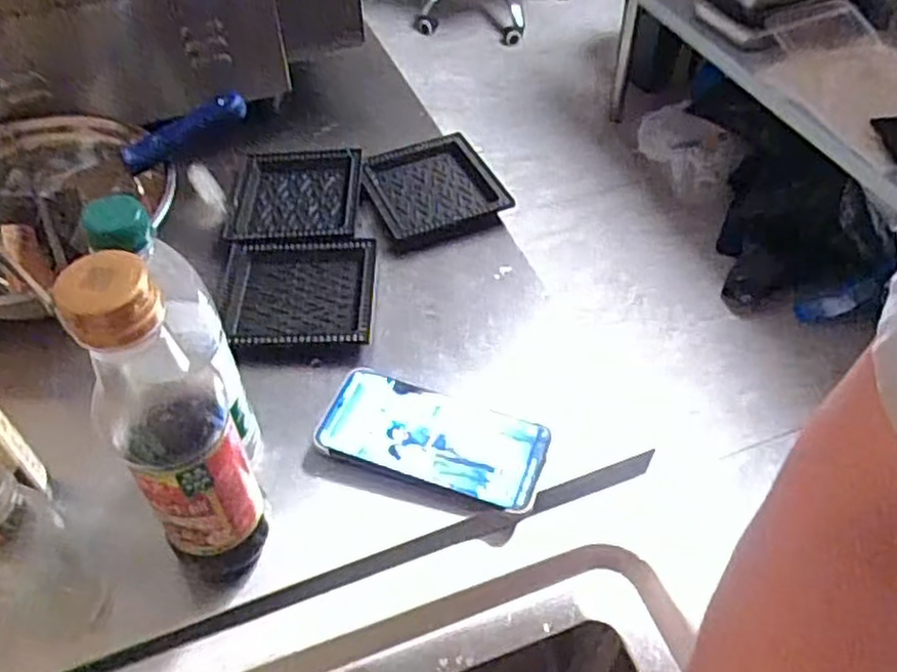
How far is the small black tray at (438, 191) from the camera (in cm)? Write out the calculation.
Endpoints: (375, 208), (493, 173)
True size ≈ 12.3 cm
Apparent size = √((493 - 375)² + (208 - 173)²) = 123 px
Focal length ≈ 750 px
Depth = focal length · true size / apparent size = 750 · 12.3 / 123 = 75.0 cm
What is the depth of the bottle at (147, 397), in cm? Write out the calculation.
Endpoints: (72, 262), (254, 564)
True size ≈ 19.4 cm
Apparent size = √((254 - 72)² + (564 - 262)²) = 353 px
Depth = focal length · true size / apparent size = 750 · 19.4 / 353 = 41.2 cm
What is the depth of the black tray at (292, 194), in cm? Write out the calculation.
Endpoints: (233, 198), (359, 192)
True size ≈ 12.5 cm
Apparent size = √((359 - 233)² + (198 - 192)²) = 126 px
Depth = focal length · true size / apparent size = 750 · 12.5 / 126 = 74.4 cm
